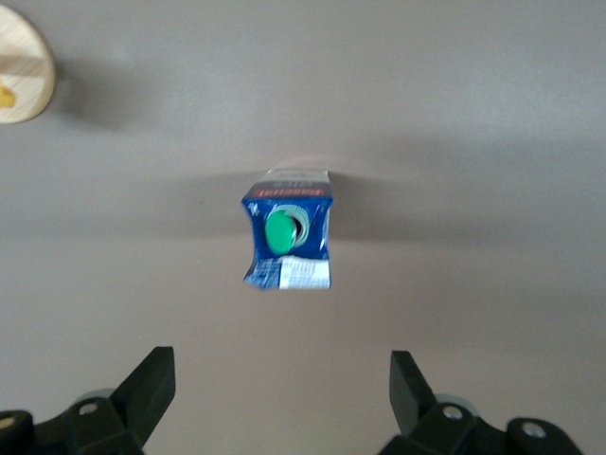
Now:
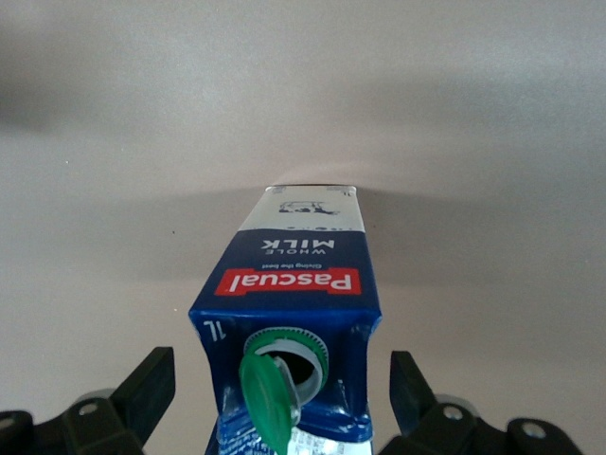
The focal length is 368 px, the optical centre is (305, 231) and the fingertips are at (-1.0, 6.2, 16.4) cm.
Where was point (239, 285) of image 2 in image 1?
[264, 194]
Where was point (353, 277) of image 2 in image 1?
[321, 190]
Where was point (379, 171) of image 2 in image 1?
[344, 161]
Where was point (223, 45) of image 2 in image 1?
[244, 78]
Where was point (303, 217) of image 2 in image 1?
[294, 177]
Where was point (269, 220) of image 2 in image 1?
[273, 180]
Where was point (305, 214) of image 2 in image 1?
[295, 176]
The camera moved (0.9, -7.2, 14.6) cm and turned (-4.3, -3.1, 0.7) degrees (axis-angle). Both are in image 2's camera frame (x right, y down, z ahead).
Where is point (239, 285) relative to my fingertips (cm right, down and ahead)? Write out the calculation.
Same point in image 1: (264, 194)
Lens distortion: small
Without the rotation = (264, 194) rotated by (4.3, 3.1, -0.7) degrees = (283, 166)
Parallax in y = 166 - 285 = -119 px
Pixels from centre = 166 - 231 = -65 px
Depth = (focal length * move down - pixels from centre * move ahead) / parallax = (368 * (-7.2) - (-65) * 14.6) / (-119) = (-2649.6 - (-949)) / (-119) = -1700.6 / (-119) = 14.3 cm
Right of the camera = (x - centre x) * depth / focal length = (239 - 305) * 14.3 / 368 = -2.6 cm
Down from the camera = (y - centre y) * depth / focal length = (285 - 231) * 14.3 / 368 = 2.1 cm
Offset = (right, down, depth) - fingertips = (-2.6, 2.1, 14.3) - (-1.0, 6.2, 16.4) = (-1.6, -4.1, -2.1) cm
Would the fingertips close on that exact spot? no
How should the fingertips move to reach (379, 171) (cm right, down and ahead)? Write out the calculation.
Same point in image 1: (344, 161)
Lens distortion: small
Without the rotation = (344, 161) rotated by (4.3, 3.1, -0.7) degrees = (364, 131)
Parallax in y = 131 - 171 = -40 px
Pixels from centre = 131 - 231 = -100 px
Depth = (focal length * move down - pixels from centre * move ahead) / parallax = (368 * (-7.2) - (-100) * 14.6) / (-40) = (-2649.6 - (-1460)) / (-40) = -1189.6 / (-40) = 29.7 cm
Right of the camera = (x - centre x) * depth / focal length = (379 - 305) * 29.7 / 368 = 6.0 cm
Down from the camera = (y - centre y) * depth / focal length = (171 - 231) * 29.7 / 368 = -4.8 cm
Offset = (right, down, depth) - fingertips = (6.0, -4.8, 29.7) - (-1.0, 6.2, 16.4) = (7.0, -11.0, 13.3) cm
Would the fingertips close on that exact spot? no
